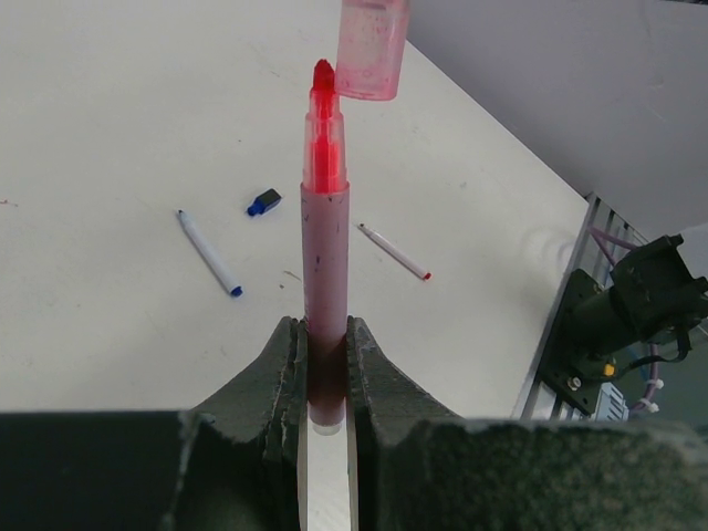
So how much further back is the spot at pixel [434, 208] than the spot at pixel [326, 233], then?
44.4 centimeters, approximately.
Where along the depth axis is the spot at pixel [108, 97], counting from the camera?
41.4 centimeters.
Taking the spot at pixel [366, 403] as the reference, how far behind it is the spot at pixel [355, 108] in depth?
Looks like 50.2 centimeters.
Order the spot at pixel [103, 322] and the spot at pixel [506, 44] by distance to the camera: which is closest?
That's the spot at pixel [103, 322].
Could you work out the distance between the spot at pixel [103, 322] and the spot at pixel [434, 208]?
Close to 36.8 centimeters.
